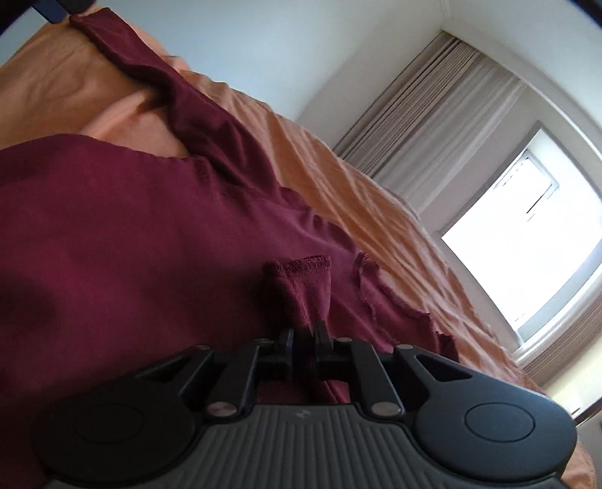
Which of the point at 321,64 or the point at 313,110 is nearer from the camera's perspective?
the point at 321,64

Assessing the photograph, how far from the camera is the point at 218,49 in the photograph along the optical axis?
124.5 centimetres

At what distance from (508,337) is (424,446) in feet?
9.58

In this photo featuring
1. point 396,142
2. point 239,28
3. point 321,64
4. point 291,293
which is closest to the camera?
point 291,293

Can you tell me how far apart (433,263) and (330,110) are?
2219mm

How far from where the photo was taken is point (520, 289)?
2325 mm

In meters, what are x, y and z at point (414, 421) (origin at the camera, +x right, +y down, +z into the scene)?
(0.025, 0.036, 0.053)

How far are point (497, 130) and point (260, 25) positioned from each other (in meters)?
2.27

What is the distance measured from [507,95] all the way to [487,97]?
23.5 centimetres

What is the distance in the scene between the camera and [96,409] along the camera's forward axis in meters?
0.05

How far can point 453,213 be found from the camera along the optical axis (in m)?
2.34

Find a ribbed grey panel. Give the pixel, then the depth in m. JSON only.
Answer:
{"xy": [304, 444], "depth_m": 0.048}

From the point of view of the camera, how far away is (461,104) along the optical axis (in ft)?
6.80

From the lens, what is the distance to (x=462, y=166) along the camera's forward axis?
2188 mm

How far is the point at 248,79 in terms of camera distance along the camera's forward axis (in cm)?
155.9

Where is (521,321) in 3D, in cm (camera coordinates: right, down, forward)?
(237.8, 62.5, 233.5)

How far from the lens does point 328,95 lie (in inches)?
81.87

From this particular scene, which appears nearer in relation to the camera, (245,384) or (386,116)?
(245,384)
